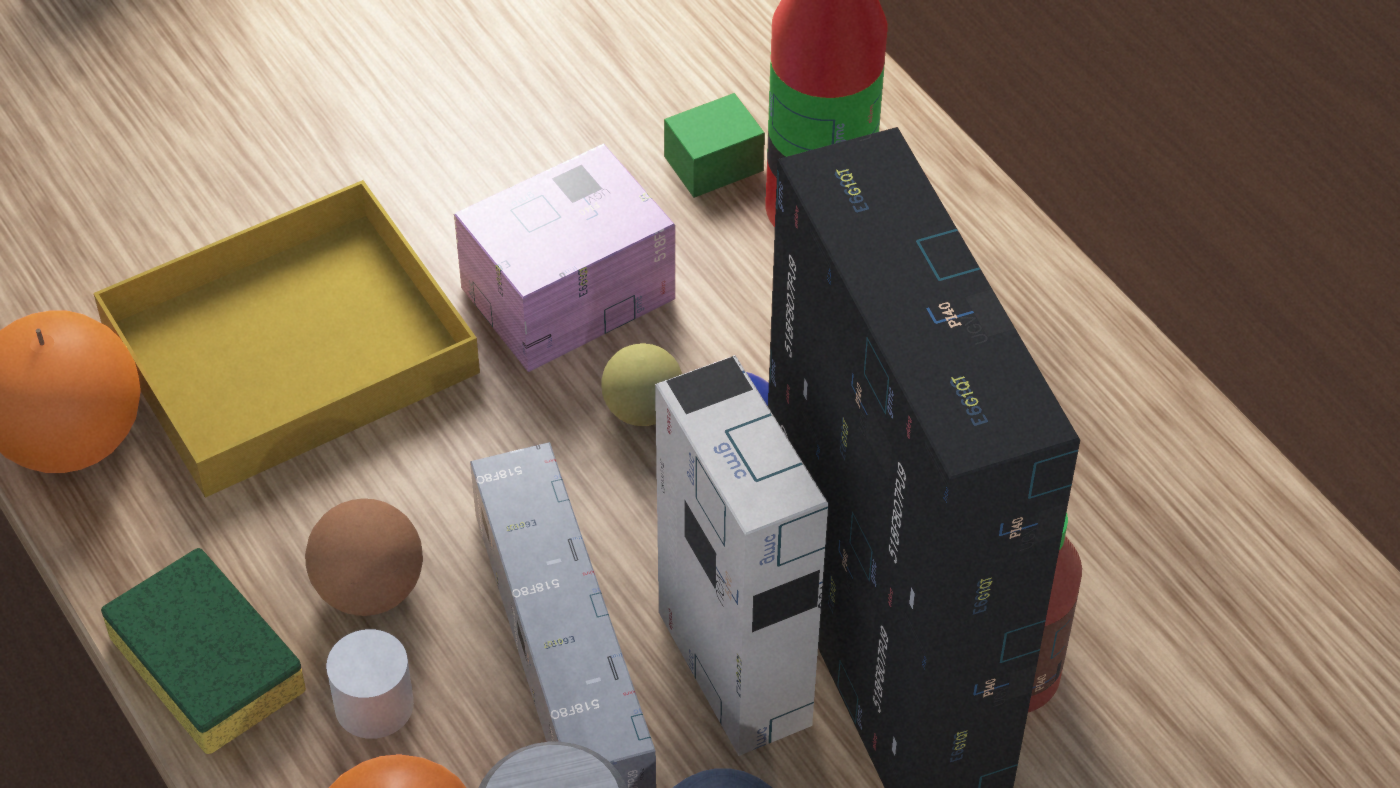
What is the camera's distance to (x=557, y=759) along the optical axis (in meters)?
1.10

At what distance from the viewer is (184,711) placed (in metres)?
1.23

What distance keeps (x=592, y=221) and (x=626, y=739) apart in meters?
0.31

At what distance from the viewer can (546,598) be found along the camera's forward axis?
124.5cm

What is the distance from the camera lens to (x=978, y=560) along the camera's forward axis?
3.487 feet

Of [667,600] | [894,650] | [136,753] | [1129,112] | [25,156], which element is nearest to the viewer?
[894,650]

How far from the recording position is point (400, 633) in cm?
129.0

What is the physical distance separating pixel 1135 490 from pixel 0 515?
1444 mm

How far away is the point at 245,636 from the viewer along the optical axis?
4.123 ft

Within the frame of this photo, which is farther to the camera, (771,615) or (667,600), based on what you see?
(667,600)

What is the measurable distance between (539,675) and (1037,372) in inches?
12.08

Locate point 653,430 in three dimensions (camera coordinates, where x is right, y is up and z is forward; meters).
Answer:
(-0.024, -0.019, 1.369)

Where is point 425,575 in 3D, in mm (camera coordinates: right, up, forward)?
(-137, -91, 1311)

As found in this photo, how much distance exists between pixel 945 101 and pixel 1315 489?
153.1 cm

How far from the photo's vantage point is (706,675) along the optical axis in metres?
1.25

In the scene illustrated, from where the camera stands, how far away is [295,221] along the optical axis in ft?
4.69

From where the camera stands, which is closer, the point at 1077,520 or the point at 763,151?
the point at 1077,520

